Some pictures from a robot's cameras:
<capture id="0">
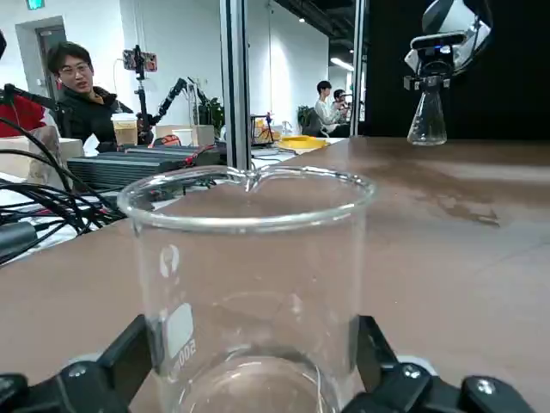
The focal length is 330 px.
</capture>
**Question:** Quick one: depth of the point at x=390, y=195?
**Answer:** roughly 57.2cm

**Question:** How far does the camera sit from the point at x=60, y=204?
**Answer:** roughly 41.4cm

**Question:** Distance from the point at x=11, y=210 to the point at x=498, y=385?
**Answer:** roughly 56.8cm

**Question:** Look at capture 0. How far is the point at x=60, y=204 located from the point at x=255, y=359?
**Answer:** roughly 38.8cm

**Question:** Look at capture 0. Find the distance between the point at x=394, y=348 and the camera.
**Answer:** roughly 21.0cm

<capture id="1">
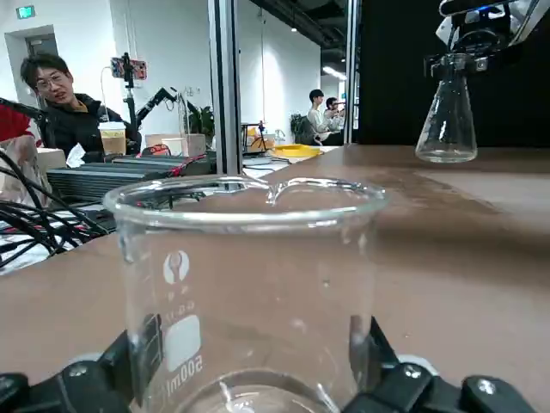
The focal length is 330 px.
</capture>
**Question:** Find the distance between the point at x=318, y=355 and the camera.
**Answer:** roughly 14.3cm

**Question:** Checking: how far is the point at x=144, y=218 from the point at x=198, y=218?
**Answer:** roughly 1.9cm

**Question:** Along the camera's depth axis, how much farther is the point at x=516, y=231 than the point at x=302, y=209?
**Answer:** roughly 18.7cm

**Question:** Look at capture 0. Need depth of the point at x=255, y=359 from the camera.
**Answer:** roughly 13.6cm

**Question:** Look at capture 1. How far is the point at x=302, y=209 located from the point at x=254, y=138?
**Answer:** roughly 121.7cm

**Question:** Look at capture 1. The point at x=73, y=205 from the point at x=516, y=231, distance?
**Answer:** roughly 71.9cm

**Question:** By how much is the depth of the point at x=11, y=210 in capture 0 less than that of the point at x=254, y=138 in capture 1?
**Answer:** 94.7cm

